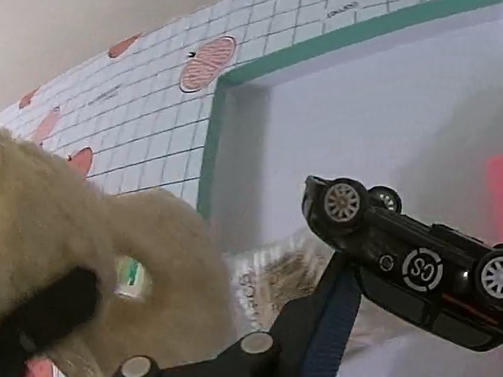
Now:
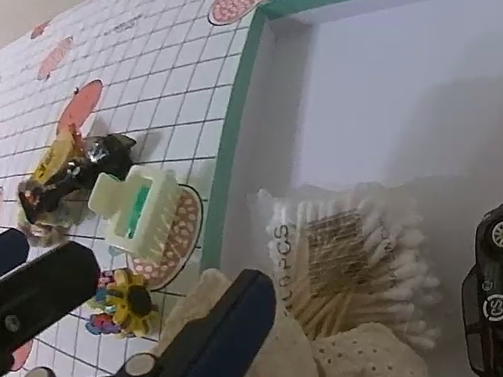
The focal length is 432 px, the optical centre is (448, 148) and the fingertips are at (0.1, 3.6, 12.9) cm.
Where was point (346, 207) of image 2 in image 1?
[290, 247]
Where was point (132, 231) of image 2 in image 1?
[132, 280]
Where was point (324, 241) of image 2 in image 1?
[278, 278]
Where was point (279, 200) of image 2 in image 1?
[241, 254]
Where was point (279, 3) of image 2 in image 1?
[237, 71]
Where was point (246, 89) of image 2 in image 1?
[216, 151]
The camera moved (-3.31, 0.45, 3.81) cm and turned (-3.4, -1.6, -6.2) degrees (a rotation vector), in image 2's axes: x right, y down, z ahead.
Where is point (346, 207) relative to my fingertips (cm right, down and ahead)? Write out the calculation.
Match in image 1: (290, 247)
Lens distortion: too large to triangulate
Depth by eye ≈ 17.2 cm
Right of the camera = (x − centre x) × depth ÷ focal length = (346 − 448) × 17.2 ÷ 432 = -4.1 cm
Down from the camera = (y − centre y) × depth ÷ focal length = (207 − 148) × 17.2 ÷ 432 = 2.3 cm
Offset = (right, down, depth) − fingertips = (-4.1, 2.3, 17.2) − (0.1, 3.6, 12.9) = (-4.2, -1.3, 4.3) cm
Is that point where the fingertips would close? no
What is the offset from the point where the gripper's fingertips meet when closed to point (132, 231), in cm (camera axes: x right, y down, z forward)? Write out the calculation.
Match in image 1: (132, 280)
Lens distortion: too large to triangulate
Depth by eye ≈ 18.7 cm
Right of the camera ≈ -17.4 cm
Down from the camera ≈ 4.6 cm
Offset = (right, down, depth) − fingertips = (-17.4, 4.6, 18.7) − (0.1, 3.6, 12.9) = (-17.5, 1.0, 5.8) cm
Is that point where the fingertips would close? no
